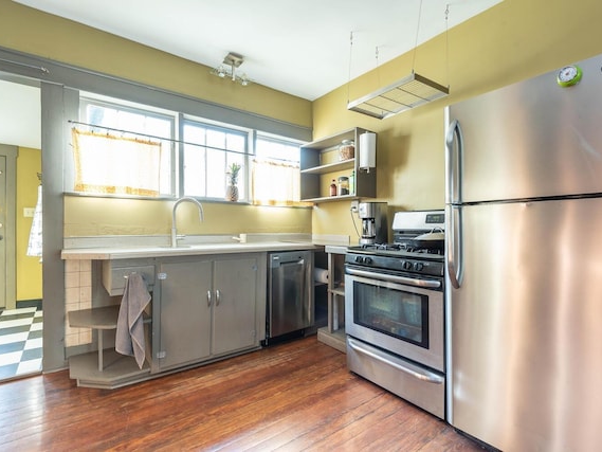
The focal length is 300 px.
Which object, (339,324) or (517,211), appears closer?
(517,211)

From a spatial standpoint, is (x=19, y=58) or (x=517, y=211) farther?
(x=19, y=58)

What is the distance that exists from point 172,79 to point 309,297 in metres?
2.54

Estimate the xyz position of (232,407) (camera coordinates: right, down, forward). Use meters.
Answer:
(-0.44, 1.17, 1.96)

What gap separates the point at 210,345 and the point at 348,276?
50.7 inches

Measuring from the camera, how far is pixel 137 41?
2.75 meters

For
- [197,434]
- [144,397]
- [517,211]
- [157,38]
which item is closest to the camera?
[517,211]

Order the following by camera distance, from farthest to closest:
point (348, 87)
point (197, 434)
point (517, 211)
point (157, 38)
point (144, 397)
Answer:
1. point (348, 87)
2. point (157, 38)
3. point (144, 397)
4. point (197, 434)
5. point (517, 211)

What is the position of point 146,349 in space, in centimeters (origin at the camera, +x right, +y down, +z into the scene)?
(-120, 96, 237)

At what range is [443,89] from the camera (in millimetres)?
2269

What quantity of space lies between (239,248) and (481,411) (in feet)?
6.61

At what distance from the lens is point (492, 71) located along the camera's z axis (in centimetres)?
223

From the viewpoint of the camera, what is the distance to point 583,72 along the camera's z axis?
123 centimetres

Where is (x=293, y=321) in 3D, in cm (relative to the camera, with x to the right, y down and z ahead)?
(-7, 96, 304)

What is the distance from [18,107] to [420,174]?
14.0 ft

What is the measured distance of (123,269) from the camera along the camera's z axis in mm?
2178

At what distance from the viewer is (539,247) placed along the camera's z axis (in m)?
1.35

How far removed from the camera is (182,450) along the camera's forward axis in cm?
157

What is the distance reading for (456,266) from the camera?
1.61 metres

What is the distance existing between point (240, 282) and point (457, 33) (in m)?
2.78

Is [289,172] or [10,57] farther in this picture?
[289,172]

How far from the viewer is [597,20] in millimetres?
1772

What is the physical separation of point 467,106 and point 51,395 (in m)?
3.18
